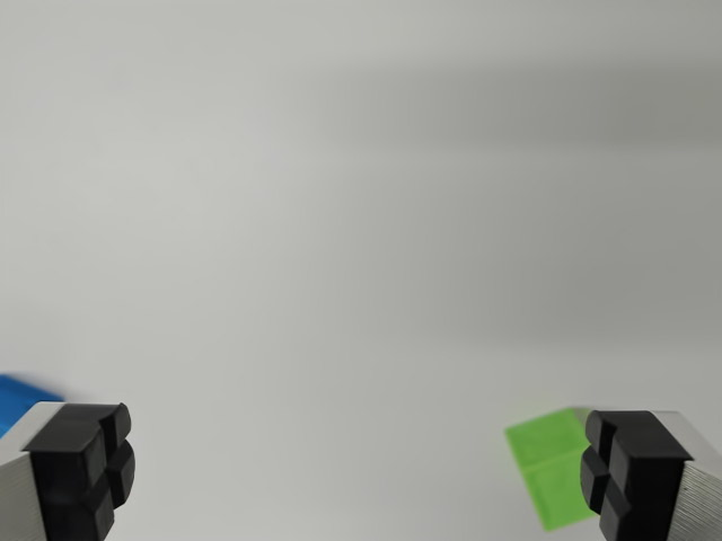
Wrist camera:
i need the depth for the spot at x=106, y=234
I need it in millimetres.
414 mm.

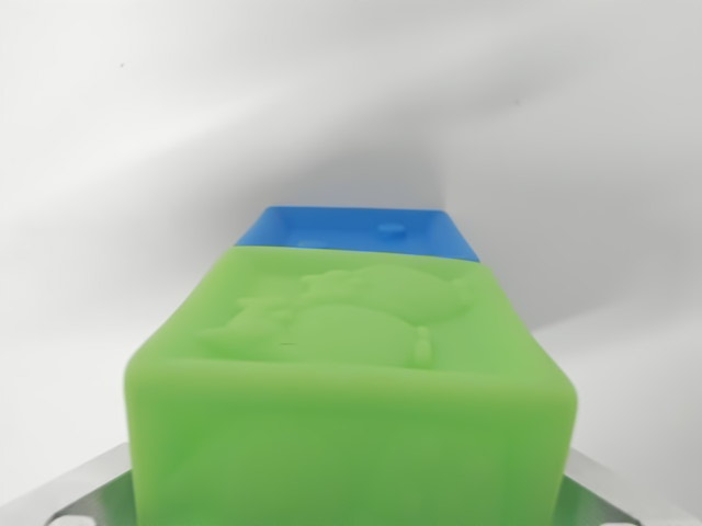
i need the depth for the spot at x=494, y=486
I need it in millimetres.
75 mm.

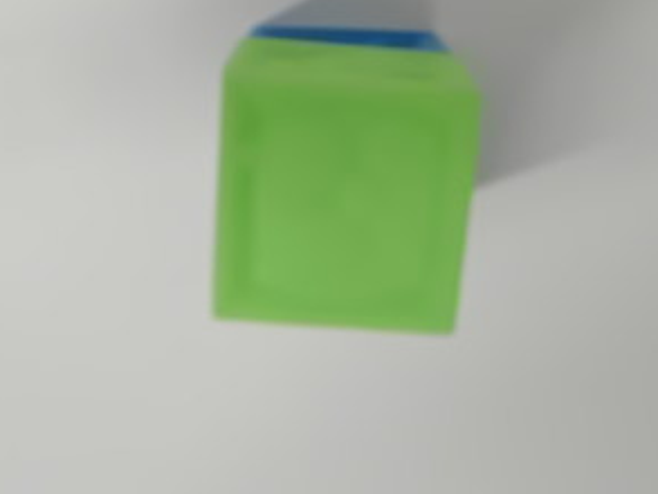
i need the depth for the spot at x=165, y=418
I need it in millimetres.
374 mm.

